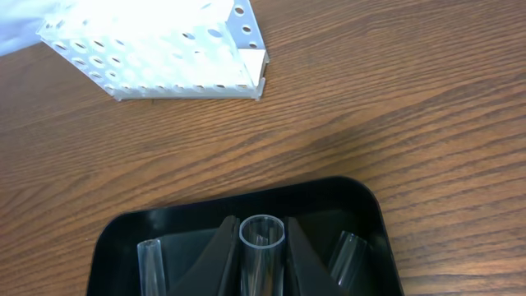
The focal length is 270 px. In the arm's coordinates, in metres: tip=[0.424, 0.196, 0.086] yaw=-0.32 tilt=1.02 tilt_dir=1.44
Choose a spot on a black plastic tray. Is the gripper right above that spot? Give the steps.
Black plastic tray: at (370, 215)
Spot straight below the gripper: (262, 233)
Gap right in the picture ≈ 0.046 m
Gap up in the picture ≈ 0.025 m
Picture right, in the arm's axes = (cos(yaw), sin(yaw)) = (cos(-0.32), sin(-0.32)) = (0.949, -0.315)
Picture up, in the arm's axes = (-sin(yaw), cos(yaw)) = (0.315, 0.949)
Move = gap right · picture right + gap up · picture up = 0.046 · (0.949, -0.315) + 0.025 · (0.315, 0.949) = (0.052, 0.009) m
Goal = tip + move = (0.424, 0.196) + (0.052, 0.009) = (0.476, 0.205) m
Distance to move = √(0.052² + 0.009²) = 0.053 m
Lined up (within 0.02 m)? 0.053 ≥ 0.02, so no
